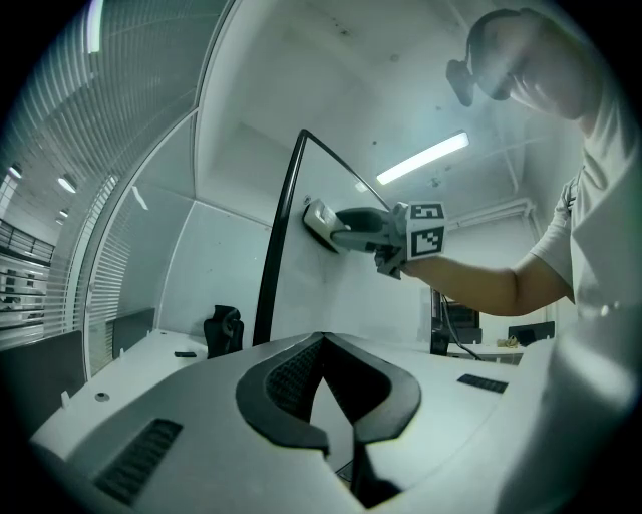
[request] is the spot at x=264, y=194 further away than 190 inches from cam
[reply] No.
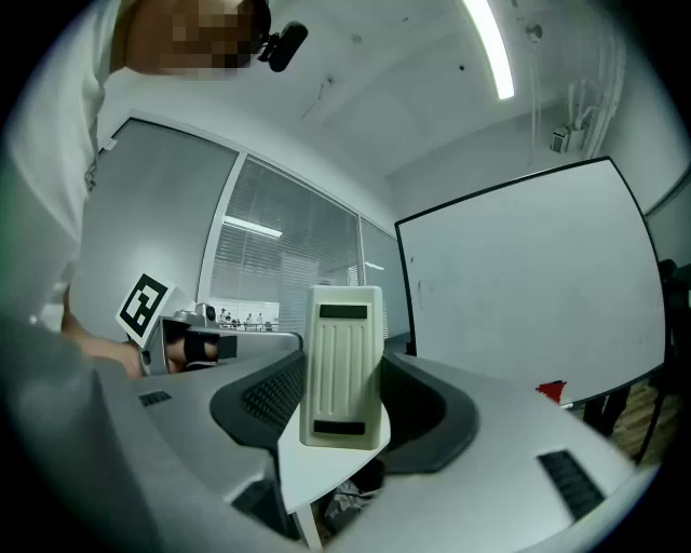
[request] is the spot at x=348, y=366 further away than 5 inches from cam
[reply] No.
